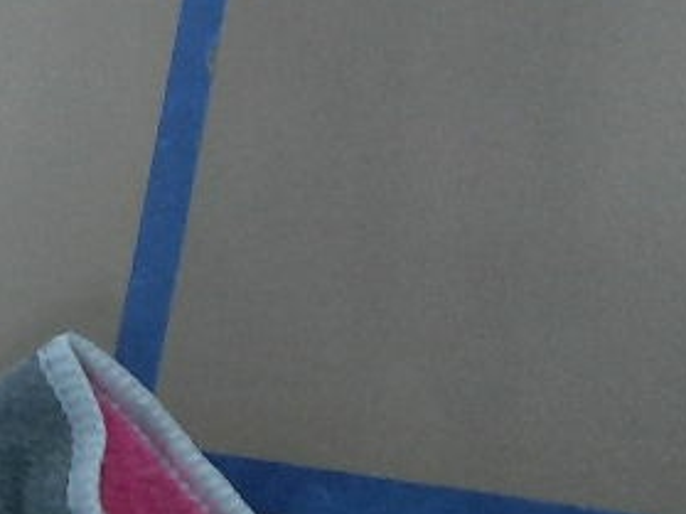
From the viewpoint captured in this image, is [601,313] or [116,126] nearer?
[601,313]

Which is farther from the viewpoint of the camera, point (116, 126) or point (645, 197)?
point (116, 126)

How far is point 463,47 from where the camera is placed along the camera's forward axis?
22.3cm

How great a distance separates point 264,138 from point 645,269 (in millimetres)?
78

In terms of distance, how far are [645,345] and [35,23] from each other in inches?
5.81

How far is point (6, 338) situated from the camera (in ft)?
0.754

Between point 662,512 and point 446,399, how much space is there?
0.041 m

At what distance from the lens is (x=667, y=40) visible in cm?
21.3

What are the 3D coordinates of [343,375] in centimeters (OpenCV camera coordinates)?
(0.0, 2.2, 21.1)

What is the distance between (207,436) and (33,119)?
82 mm

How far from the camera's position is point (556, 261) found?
0.207m

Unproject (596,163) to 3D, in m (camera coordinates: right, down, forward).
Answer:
(0.046, -0.017, 0.210)

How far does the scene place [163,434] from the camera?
0.196 meters

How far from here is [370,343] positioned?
0.211 meters

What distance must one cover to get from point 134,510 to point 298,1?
109 millimetres

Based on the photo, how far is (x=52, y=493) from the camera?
197 mm

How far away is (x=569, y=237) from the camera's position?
0.207 meters

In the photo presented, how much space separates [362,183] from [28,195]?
7.3 cm

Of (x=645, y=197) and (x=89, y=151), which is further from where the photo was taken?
(x=89, y=151)

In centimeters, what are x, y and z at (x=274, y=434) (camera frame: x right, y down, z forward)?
(-1.3, 3.3, 21.0)

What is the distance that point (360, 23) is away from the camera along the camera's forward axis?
230mm
